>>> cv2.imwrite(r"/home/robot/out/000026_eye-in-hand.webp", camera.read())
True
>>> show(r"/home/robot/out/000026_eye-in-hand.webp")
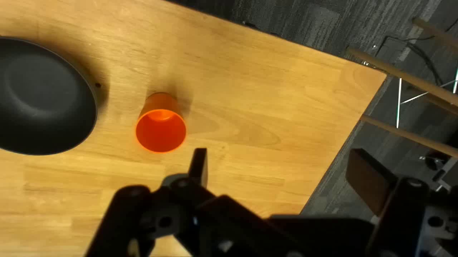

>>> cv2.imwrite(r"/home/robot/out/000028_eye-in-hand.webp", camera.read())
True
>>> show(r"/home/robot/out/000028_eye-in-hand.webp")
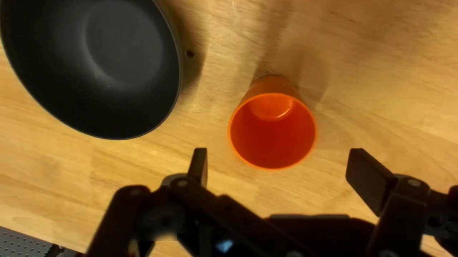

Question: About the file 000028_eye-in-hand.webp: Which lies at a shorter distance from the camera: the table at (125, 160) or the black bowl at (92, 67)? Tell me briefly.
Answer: The black bowl, by the look of it.

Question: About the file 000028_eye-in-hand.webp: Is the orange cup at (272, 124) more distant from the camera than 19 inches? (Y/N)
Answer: N

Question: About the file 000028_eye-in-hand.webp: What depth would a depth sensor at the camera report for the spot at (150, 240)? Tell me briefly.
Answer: About 4.2 inches from the camera.

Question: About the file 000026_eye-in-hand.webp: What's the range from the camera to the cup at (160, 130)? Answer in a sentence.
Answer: It's roughly 17.5 inches from the lens.

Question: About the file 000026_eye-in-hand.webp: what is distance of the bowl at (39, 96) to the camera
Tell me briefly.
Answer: Looks like 16.0 inches.

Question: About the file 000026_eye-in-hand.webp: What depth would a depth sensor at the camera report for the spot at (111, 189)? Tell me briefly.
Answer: Looks like 20.9 inches.

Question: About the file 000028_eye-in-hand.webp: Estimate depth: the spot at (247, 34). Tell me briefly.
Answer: 10.7 inches.

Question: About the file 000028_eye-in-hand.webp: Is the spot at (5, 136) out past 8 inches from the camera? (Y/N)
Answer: Y

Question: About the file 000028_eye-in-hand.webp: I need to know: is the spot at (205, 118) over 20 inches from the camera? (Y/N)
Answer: N

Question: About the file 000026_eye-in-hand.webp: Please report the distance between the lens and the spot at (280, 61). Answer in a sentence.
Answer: The depth is 18.1 inches.

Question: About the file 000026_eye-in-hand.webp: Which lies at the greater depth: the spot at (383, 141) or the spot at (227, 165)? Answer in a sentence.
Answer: The spot at (383, 141) is further away.

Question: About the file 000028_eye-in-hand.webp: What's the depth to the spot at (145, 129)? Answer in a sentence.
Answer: It's about 10.9 inches away.

